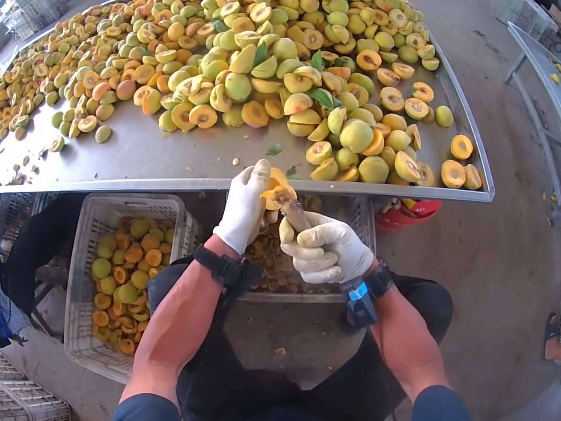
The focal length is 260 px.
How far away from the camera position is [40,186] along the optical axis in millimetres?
523

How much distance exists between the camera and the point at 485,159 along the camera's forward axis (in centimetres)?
46.9

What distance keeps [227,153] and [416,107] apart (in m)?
0.45

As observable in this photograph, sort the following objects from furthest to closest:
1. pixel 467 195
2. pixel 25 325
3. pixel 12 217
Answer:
1. pixel 12 217
2. pixel 25 325
3. pixel 467 195

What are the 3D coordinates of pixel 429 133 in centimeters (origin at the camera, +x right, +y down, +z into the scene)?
(37.2, -18.6, 55.2)

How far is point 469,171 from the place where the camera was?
1.537 ft

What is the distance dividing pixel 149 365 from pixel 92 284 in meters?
0.58

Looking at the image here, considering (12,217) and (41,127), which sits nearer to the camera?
(41,127)

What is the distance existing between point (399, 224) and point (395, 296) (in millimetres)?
442

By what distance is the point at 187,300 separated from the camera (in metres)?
0.31

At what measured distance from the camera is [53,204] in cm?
72.9

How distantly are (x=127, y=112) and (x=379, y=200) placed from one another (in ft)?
2.29

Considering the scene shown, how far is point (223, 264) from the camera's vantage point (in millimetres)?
340

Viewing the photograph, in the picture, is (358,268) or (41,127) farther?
(41,127)

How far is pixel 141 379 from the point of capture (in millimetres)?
241

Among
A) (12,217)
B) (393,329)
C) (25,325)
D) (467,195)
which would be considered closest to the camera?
(393,329)

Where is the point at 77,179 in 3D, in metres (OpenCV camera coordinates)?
(-0.528, -0.084, 0.534)

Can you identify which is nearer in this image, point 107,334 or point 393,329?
point 393,329

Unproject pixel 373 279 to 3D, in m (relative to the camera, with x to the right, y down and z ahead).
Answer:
(0.130, 0.094, 0.339)

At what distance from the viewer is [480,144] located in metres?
0.48

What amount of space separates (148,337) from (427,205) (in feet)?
2.27

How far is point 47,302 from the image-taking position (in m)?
0.75

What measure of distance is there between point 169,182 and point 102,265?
1.318 ft
